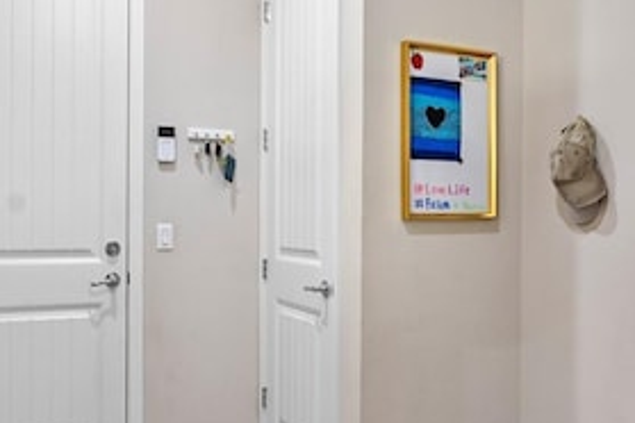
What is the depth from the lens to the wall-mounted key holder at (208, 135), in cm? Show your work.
Opposite edges: (186, 133), (235, 136)
Physical size across the view ≈ 22.8 cm
Size in pixels = sqrt((235 - 186)^2 + (136 - 133)^2) = 49 px
Focal length ≈ 690 px
Depth = focal length * physical size / size in pixels = 690 * 22.8 / 49 = 321.1 cm
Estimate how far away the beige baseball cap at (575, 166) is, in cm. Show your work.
Opposite edges: (568, 123), (589, 227)
Physical size across the view ≈ 36.4 cm
Size in pixels = sqrt((589 - 568)^2 + (227 - 123)^2) = 106 px
Depth = focal length * physical size / size in pixels = 690 * 36.4 / 106 = 236.9 cm
